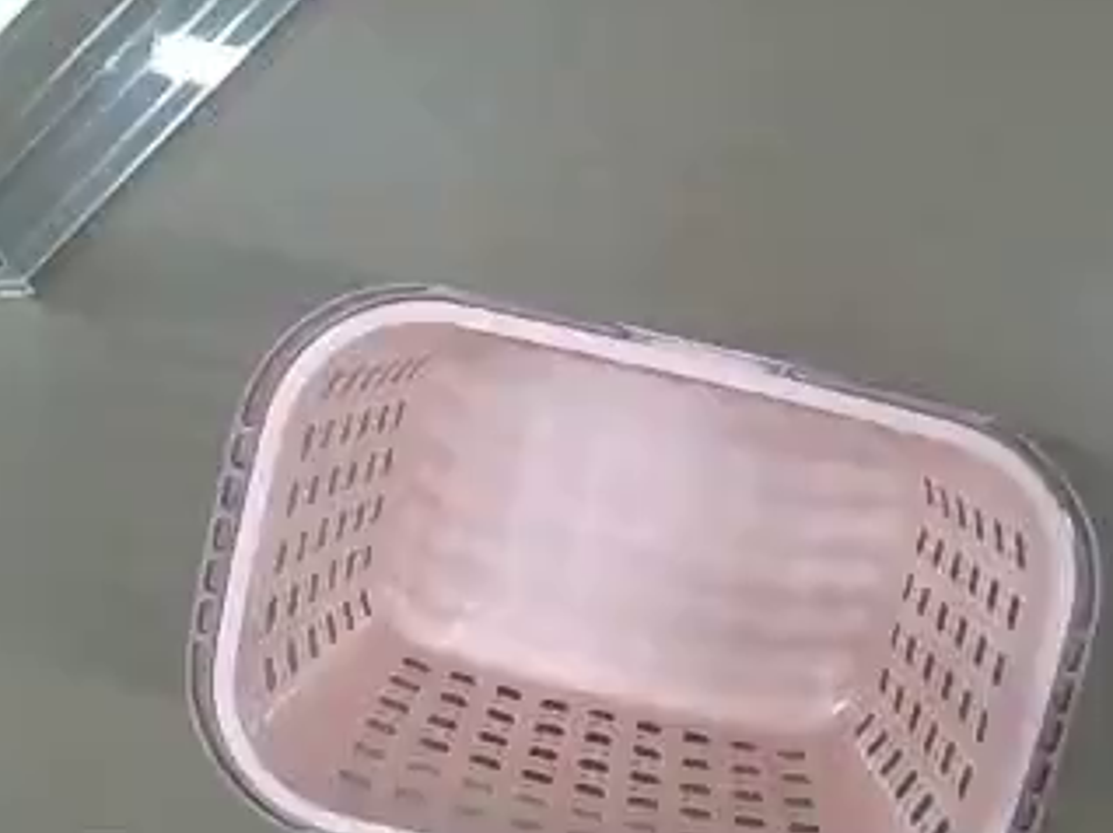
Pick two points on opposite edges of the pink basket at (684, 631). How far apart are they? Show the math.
Real size: about 29.7 cm
Edges: (217, 521), (1065, 722)
Apparent size = sqrt((1065 - 217)^2 + (722 - 521)^2) = 871 px
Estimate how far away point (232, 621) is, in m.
0.467
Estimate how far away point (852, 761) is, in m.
0.599
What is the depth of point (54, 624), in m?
0.652
